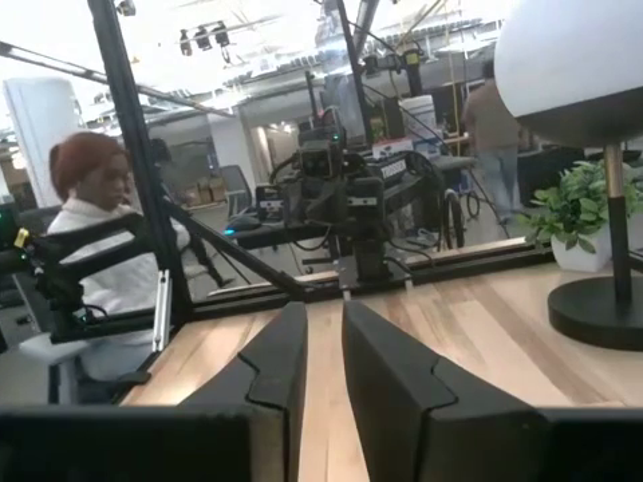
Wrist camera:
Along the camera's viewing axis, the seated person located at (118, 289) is 34.5 inches out.
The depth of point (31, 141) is 137.7 inches.
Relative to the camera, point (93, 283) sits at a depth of 34.2 inches.
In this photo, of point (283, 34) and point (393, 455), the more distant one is point (283, 34).
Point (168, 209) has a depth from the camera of 30.0 inches.
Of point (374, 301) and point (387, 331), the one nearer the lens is point (387, 331).
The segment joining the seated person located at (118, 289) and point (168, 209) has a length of 9.7 inches.
